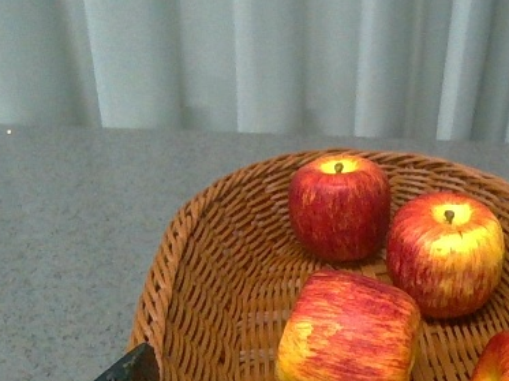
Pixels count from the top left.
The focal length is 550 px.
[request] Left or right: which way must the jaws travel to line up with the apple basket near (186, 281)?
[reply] left
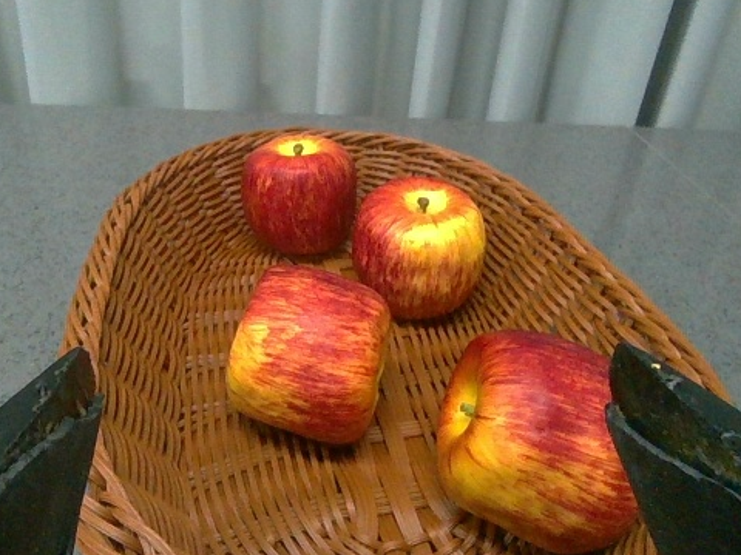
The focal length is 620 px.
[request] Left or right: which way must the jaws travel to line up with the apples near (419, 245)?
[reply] right
